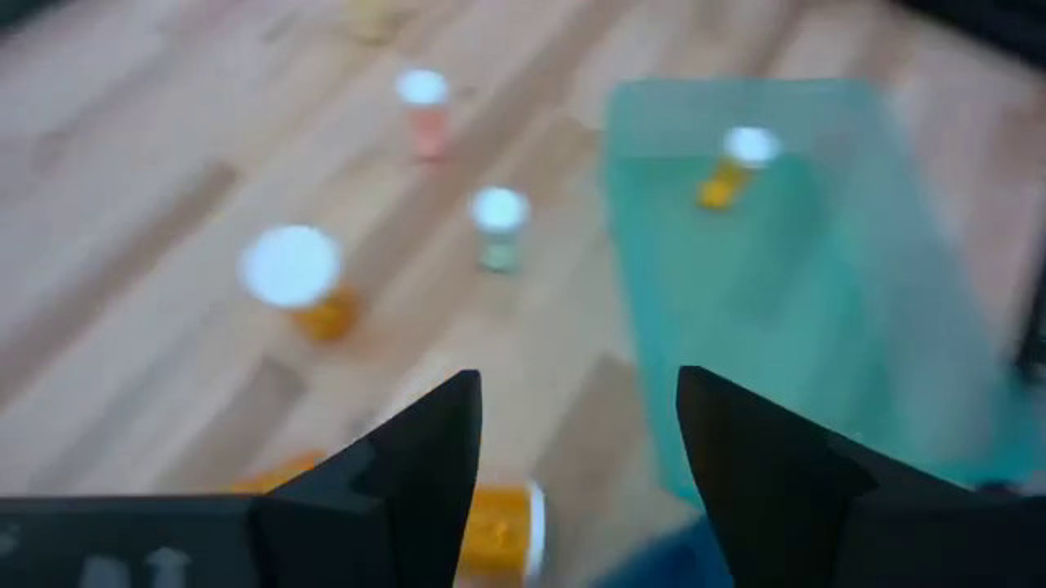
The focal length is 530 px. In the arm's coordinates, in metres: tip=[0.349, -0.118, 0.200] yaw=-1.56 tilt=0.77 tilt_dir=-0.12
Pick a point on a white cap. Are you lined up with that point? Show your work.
White cap: pixel (291, 260)
Spot straight below the gripper: (503, 481)
Gap right in the image ≈ -0.115 m
Gap up in the image ≈ 0.099 m
Image right, in the arm's axes = (cos(yaw), sin(yaw)) = (cos(-1.56), sin(-1.56)) = (0.011, -1.000)
Image up, in the arm's axes = (-sin(yaw), cos(yaw)) = (1.000, 0.011)
Move = gap right × image right + gap up × image up = -0.115 × (0.011, -1.000) + 0.099 × (1.000, 0.011) = (0.098, 0.116) m
Goal = tip + move = (0.349, -0.118) + (0.098, 0.116) = (0.447, -0.002) m
Distance to move = √(0.098² + 0.116²) = 0.152 m
Lined up (within 0.02 m)? 0.152 ≥ 0.02, so no
